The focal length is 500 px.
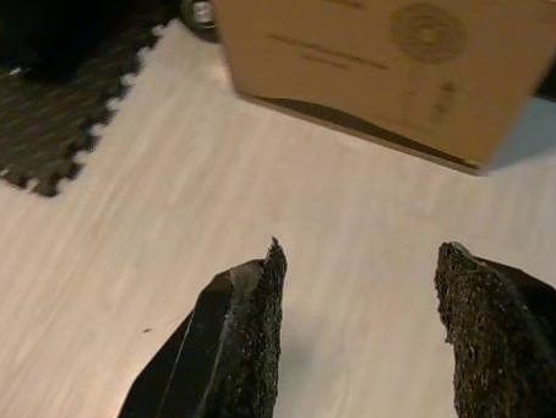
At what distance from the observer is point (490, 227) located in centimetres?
72.6

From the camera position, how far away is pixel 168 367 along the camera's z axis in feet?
0.234

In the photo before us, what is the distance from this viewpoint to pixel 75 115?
862mm

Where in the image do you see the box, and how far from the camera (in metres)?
[410, 39], 0.584 metres

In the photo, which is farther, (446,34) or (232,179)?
(232,179)

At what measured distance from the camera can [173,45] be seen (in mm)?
896

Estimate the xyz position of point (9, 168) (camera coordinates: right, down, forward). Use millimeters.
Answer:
(-435, -65, 837)

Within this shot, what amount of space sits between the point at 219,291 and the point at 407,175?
2.370 ft

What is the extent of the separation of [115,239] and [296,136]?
0.325 m

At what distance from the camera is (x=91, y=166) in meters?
0.827

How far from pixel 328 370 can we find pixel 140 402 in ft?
2.049

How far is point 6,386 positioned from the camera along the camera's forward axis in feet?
2.281

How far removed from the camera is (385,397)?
2.077 ft

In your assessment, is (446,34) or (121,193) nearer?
(446,34)

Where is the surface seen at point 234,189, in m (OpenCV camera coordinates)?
(-0.068, -0.030, 0.789)

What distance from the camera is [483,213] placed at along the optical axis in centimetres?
73.6

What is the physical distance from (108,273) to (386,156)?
46.0cm
